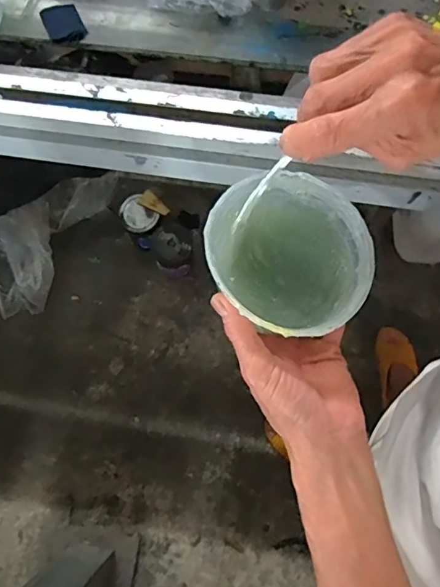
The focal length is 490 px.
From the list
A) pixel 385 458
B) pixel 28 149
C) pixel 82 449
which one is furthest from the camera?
pixel 82 449

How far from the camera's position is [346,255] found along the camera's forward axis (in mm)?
358

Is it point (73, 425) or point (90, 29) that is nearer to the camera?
point (90, 29)

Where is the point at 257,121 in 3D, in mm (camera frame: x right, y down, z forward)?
(38, -179, 490)

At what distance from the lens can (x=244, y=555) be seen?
44.28 inches

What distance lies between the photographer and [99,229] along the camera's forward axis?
1.284 m

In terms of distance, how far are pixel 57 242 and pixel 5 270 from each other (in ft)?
0.484

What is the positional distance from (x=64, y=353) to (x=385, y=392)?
0.760 meters

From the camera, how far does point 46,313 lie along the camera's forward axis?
48.17 inches

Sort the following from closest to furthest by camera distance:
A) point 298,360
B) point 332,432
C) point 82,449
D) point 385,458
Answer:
1. point 332,432
2. point 298,360
3. point 385,458
4. point 82,449

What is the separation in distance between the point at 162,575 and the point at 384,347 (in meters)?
0.705

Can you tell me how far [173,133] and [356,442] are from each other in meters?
0.335

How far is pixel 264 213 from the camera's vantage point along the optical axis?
0.361 m

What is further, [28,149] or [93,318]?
[93,318]

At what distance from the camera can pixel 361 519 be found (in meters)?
0.325

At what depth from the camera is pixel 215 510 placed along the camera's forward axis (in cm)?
110.8

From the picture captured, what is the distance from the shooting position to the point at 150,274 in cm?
130.2

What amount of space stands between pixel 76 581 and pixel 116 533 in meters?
0.244

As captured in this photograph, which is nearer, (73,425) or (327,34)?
(327,34)

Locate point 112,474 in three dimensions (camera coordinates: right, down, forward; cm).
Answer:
(-24.9, 41.2, 115.5)

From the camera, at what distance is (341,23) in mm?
543

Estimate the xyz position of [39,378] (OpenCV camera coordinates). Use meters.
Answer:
(-0.441, 0.204, 1.195)

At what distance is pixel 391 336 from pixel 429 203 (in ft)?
2.417
